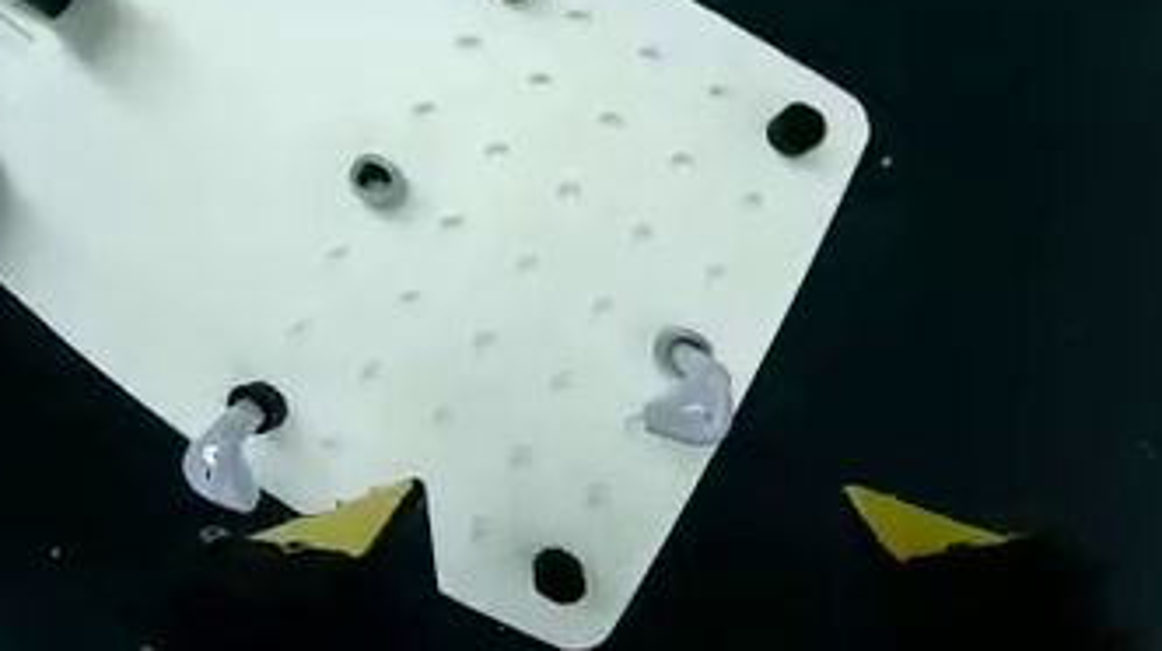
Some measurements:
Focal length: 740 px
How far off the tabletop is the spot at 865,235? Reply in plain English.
The spot at 865,235 is 0.000 meters above the tabletop.

